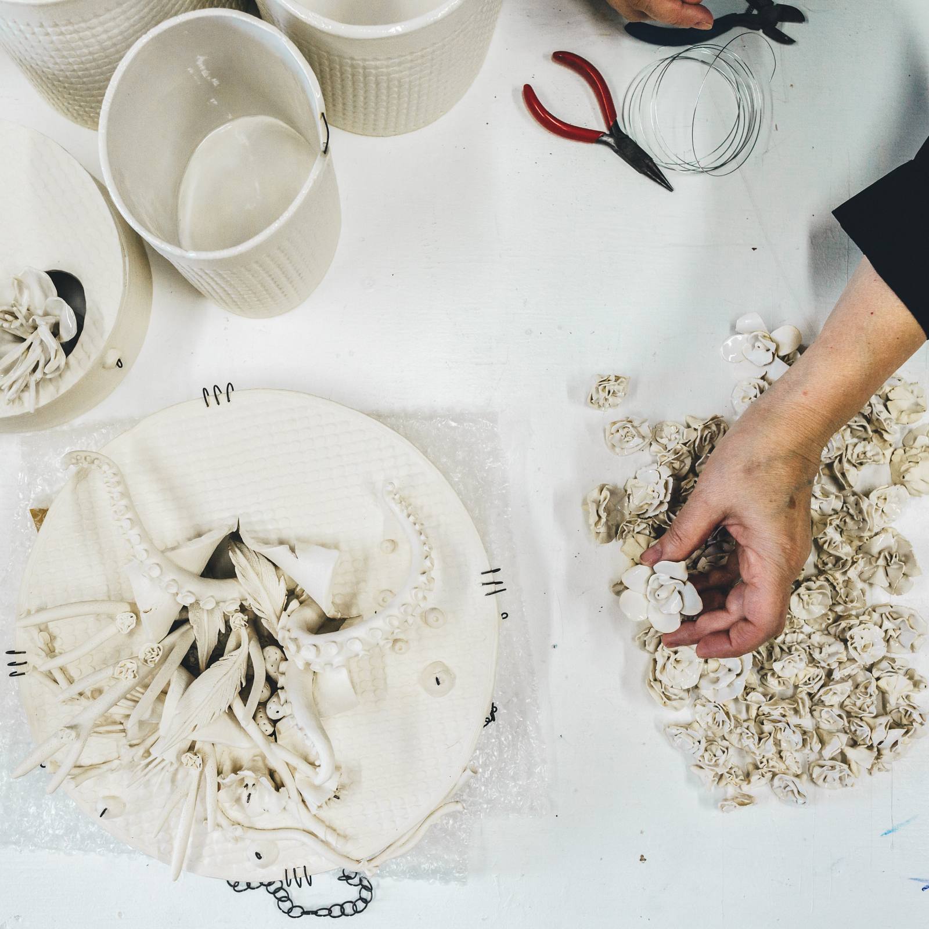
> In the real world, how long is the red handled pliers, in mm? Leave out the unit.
127
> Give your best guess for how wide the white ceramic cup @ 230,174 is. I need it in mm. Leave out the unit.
144
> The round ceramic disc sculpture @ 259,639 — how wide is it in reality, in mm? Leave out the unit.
329
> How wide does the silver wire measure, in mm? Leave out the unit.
113
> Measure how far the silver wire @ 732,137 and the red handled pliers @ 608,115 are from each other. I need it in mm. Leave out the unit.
93
